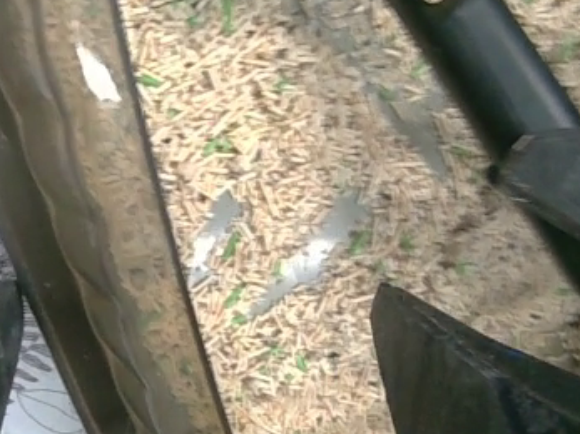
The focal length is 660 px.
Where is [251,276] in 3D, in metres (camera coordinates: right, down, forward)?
(-0.013, 0.020, 0.219)

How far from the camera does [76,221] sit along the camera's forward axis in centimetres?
11.8

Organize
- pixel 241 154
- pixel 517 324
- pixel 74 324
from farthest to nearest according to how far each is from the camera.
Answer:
pixel 517 324
pixel 241 154
pixel 74 324

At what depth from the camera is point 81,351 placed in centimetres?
13.7

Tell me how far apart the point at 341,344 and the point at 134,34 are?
0.13 meters

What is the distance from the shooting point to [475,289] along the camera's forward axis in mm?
255

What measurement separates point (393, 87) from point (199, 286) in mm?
90

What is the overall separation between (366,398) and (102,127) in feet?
0.57

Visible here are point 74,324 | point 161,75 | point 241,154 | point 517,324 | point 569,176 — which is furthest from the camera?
point 517,324

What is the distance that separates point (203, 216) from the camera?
0.20 m

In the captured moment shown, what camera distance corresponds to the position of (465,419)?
10.2 centimetres

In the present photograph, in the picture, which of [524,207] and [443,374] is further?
[524,207]

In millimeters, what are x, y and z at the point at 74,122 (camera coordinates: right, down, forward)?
(-36, -16, 107)

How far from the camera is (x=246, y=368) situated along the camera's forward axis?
22.6cm

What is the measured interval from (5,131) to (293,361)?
143 mm

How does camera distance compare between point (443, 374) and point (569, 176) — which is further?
point (569, 176)

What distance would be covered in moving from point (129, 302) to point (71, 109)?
0.126 feet

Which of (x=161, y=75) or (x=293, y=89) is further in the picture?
(x=293, y=89)

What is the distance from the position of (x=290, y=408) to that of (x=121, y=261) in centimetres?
13.6

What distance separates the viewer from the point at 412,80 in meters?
0.22

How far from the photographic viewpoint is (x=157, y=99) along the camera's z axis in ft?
0.61

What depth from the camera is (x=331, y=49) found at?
0.21 m

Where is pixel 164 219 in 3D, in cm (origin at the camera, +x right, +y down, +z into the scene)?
(-2.2, 0.0, 11.5)
